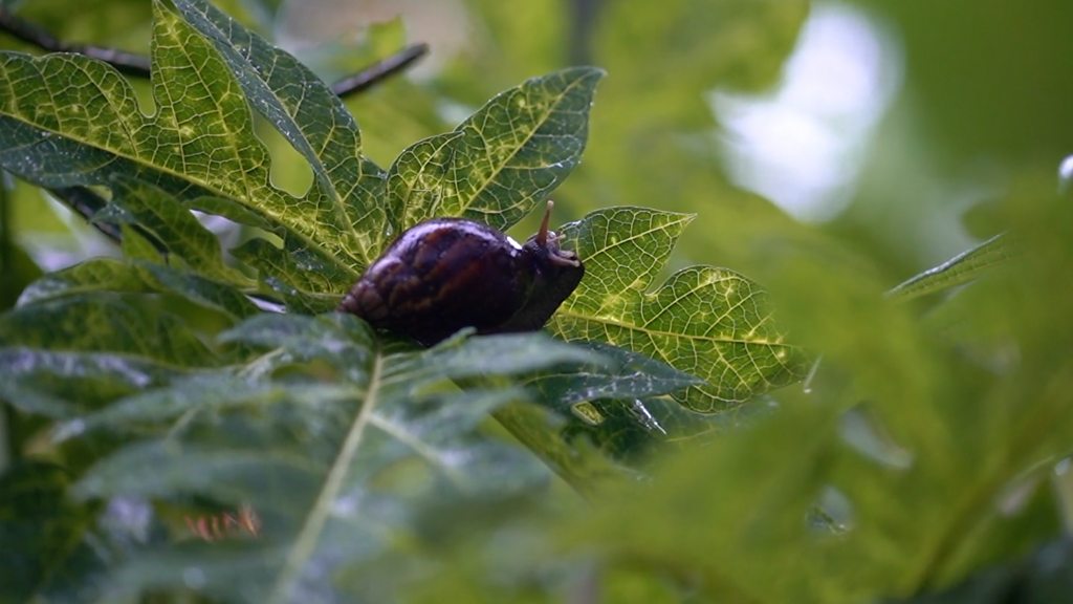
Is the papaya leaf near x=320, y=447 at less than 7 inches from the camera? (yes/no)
no

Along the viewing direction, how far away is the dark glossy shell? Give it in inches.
approximately 20.7 inches

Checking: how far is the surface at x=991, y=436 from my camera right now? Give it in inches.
approximately 17.2 inches

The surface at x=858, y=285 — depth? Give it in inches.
approximately 17.1 inches

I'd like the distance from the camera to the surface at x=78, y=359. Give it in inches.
approximately 18.4 inches

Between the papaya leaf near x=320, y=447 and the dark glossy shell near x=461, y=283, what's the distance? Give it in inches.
approximately 4.1 inches

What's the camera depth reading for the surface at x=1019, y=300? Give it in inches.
approximately 17.1 inches

